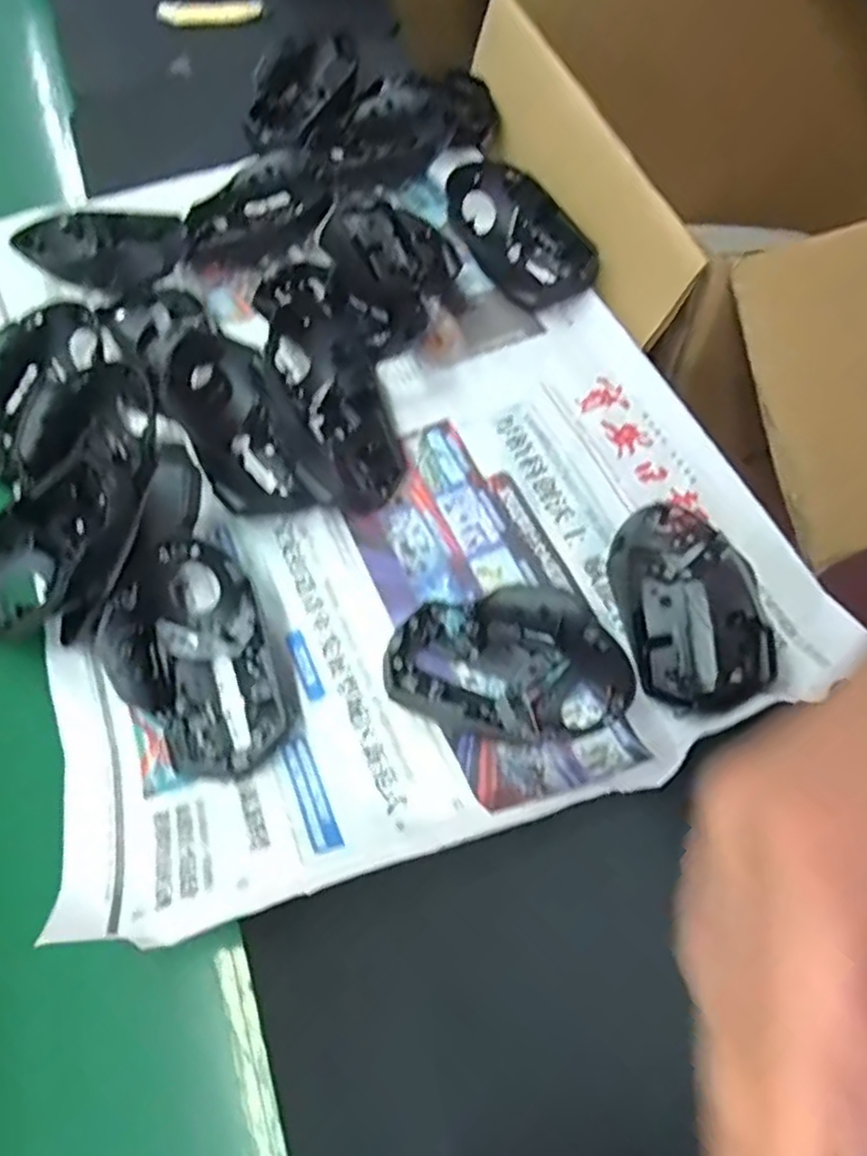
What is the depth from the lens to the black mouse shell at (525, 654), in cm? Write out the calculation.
Edge pixels: (385, 686), (624, 651)
Physical size across the line of sight ~ 11.7 cm
Size in pixels = sqrt((624 - 385)**2 + (686 - 651)**2) = 242 px
Focal length ~ 720 px
Distance = focal length * physical size / size in pixels = 720 * 11.7 / 242 = 34.8 cm
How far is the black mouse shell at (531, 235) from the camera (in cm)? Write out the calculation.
Edge pixels: (459, 166), (573, 298)
Physical size across the line of sight ~ 11.7 cm
Size in pixels = sqrt((573 - 459)**2 + (298 - 166)**2) = 174 px
Distance = focal length * physical size / size in pixels = 720 * 11.7 / 174 = 48.4 cm
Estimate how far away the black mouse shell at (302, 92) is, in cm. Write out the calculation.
Edge pixels: (244, 131), (355, 45)
Physical size across the line of sight ~ 10.9 cm
Size in pixels = sqrt((355 - 244)**2 + (131 - 45)**2) = 140 px
Distance = focal length * physical size / size in pixels = 720 * 10.9 / 140 = 56.1 cm
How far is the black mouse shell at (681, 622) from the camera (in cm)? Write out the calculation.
Edge pixels: (658, 502), (725, 713)
Physical size across the line of sight ~ 11.2 cm
Size in pixels = sqrt((725 - 658)**2 + (713 - 502)**2) = 221 px
Distance = focal length * physical size / size in pixels = 720 * 11.2 / 221 = 36.5 cm
